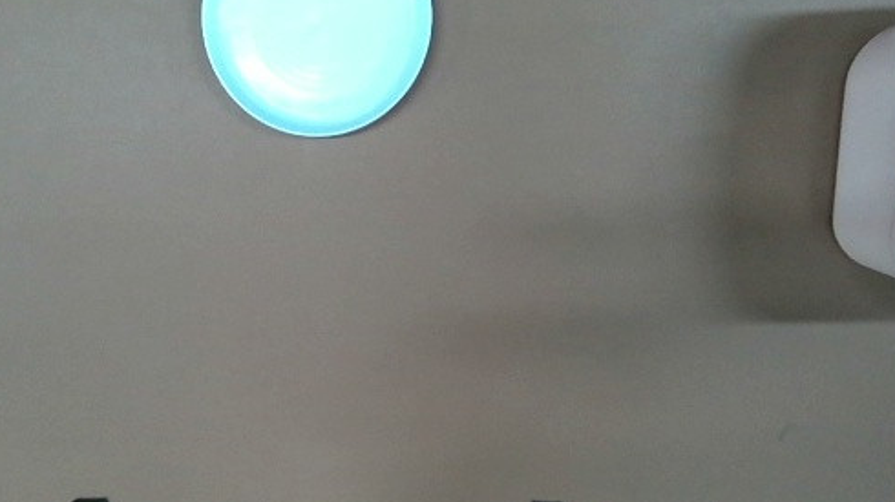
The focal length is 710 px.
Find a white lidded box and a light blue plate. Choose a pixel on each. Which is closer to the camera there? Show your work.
White lidded box: at (894, 139), depth ≈ 49.2 cm
Light blue plate: at (315, 17), depth ≈ 57.3 cm
Compare the depths: 49.2 < 57.3
Answer: white lidded box
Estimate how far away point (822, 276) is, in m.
0.605
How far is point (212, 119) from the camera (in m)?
0.599
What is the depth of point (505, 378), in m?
0.633
